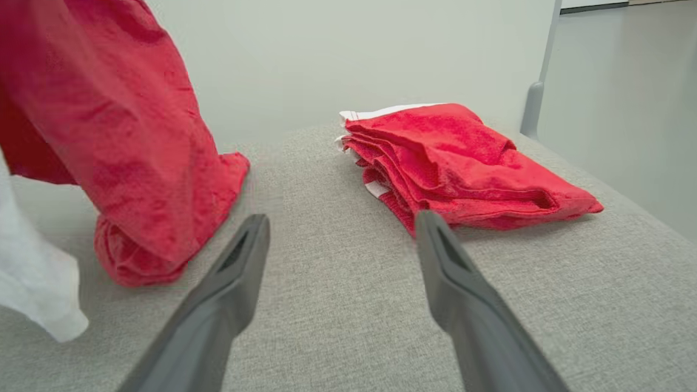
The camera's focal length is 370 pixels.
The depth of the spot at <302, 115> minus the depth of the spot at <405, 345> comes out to 23 inches.
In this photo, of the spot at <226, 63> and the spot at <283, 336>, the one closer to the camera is the spot at <283, 336>.
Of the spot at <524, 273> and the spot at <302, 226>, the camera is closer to the spot at <524, 273>.
